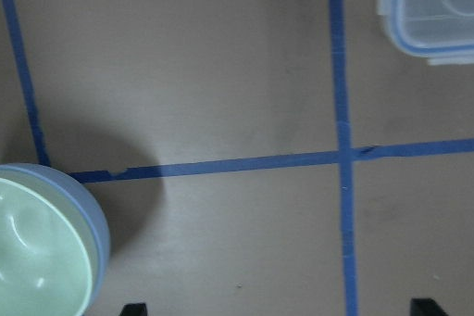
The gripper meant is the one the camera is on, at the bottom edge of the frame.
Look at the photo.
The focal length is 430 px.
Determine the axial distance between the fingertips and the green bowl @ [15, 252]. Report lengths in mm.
198mm more.

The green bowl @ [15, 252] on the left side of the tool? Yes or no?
yes

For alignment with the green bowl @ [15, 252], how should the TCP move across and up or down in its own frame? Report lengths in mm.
Shift 206mm to the left and 46mm down.

